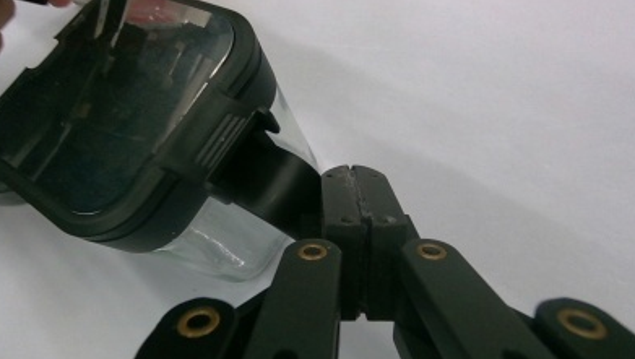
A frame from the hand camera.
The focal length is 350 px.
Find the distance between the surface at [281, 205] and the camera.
Roughly 0.089 meters.
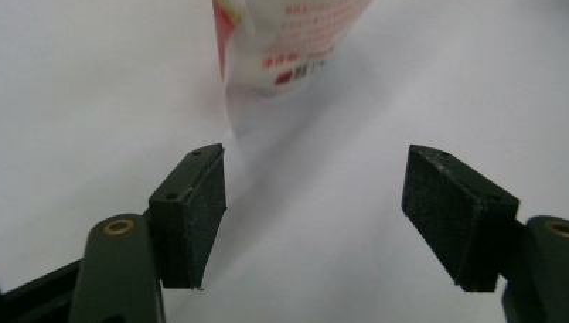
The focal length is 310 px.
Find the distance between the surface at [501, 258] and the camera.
Roughly 0.071 meters.
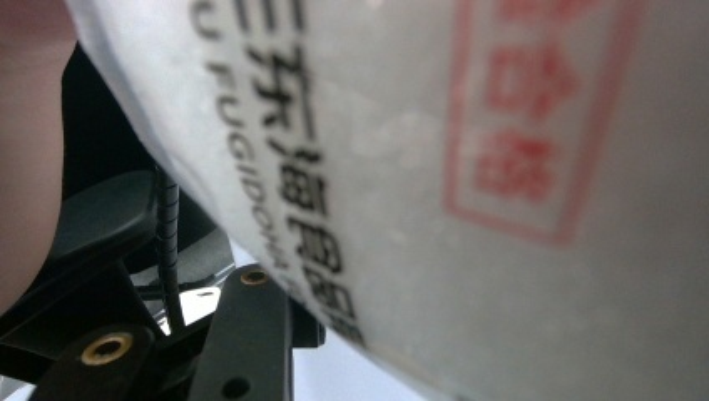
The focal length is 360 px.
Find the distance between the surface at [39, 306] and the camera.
Roughly 0.221 meters.
